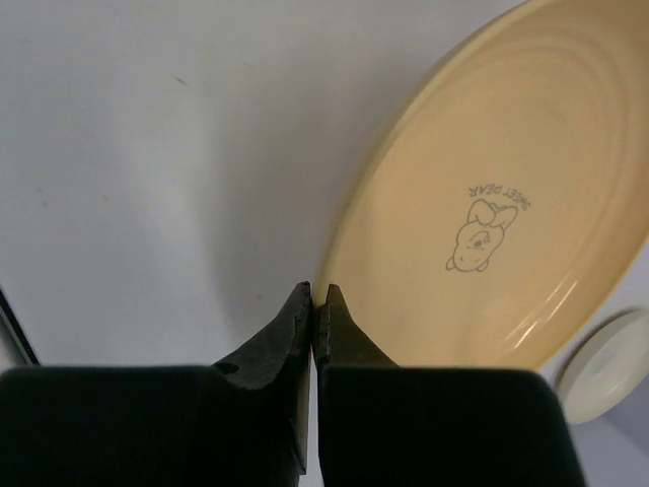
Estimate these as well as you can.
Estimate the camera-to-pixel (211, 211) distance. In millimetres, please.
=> 236 millimeters
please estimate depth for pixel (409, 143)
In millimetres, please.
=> 140 millimeters
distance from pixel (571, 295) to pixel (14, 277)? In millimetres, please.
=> 303 millimeters
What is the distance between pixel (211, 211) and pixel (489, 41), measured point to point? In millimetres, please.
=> 170 millimeters
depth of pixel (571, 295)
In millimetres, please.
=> 221 millimeters
